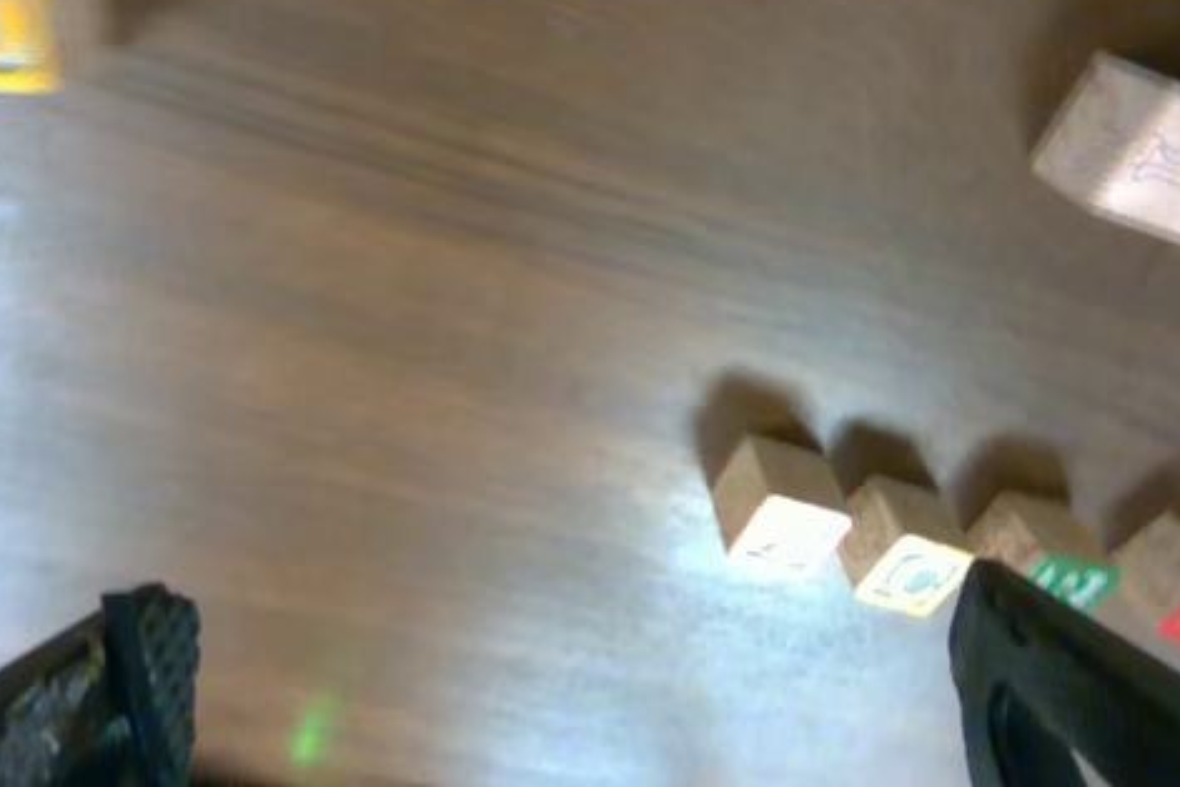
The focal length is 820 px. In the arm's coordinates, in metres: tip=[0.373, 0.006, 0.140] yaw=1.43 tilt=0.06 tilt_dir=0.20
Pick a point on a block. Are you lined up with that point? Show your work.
Block: at (1151, 146)
Where the gripper would land: (535, 195)
Offset right in the image ≈ 0.145 m
Offset up in the image ≈ 0.024 m
Image right, in the arm's axes = (cos(yaw), sin(yaw)) = (cos(1.43), sin(1.43)) = (0.140, 0.990)
Image up, in the arm's axes = (-sin(yaw), cos(yaw)) = (-0.990, 0.140)
Move = offset right * image right + offset up * image up = 0.145 * (0.140, 0.990) + 0.024 * (-0.990, 0.140) = (-0.003, 0.147) m
Goal = tip + move = (0.373, 0.006) + (-0.003, 0.147) = (0.370, 0.153) m
Length of the move = sqrt((-0.003)^2 + 0.147^2) = 0.147 m
Lined up (within 0.02 m)? 0.147 >= 0.02, so no
